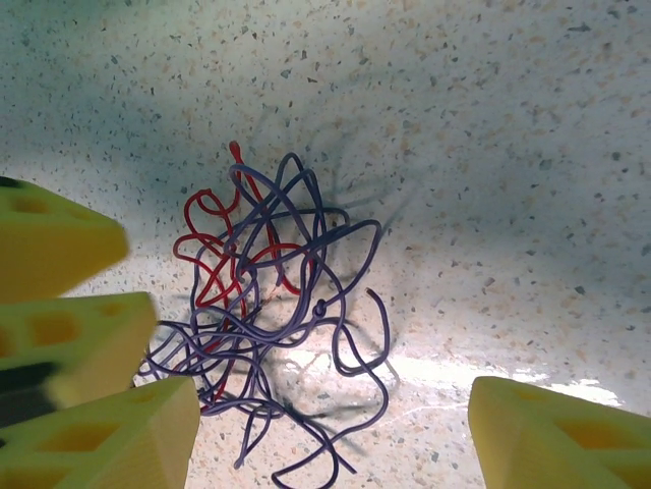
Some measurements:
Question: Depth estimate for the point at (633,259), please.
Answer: 11.4 cm.

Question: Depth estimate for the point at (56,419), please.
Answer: 7.0 cm.

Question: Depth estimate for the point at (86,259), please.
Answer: 13.7 cm.

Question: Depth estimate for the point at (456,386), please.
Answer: 14.1 cm.

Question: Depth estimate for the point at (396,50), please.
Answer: 13.4 cm.

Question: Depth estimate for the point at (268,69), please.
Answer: 15.6 cm.

